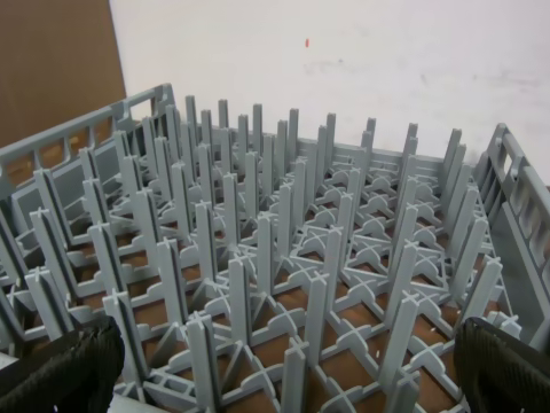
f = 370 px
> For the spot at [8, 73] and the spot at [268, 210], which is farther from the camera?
The spot at [8, 73]
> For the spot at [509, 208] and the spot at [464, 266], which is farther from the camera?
The spot at [509, 208]
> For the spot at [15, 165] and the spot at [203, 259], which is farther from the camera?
The spot at [15, 165]
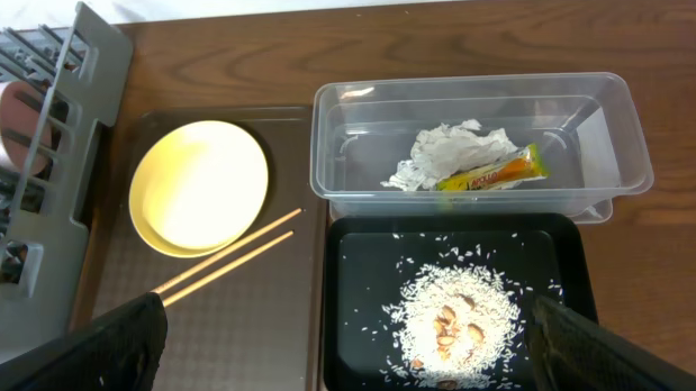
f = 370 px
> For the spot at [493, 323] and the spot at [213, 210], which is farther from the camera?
The spot at [213, 210]
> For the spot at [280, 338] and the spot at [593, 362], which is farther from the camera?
The spot at [280, 338]
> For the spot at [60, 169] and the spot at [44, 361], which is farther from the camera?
The spot at [60, 169]
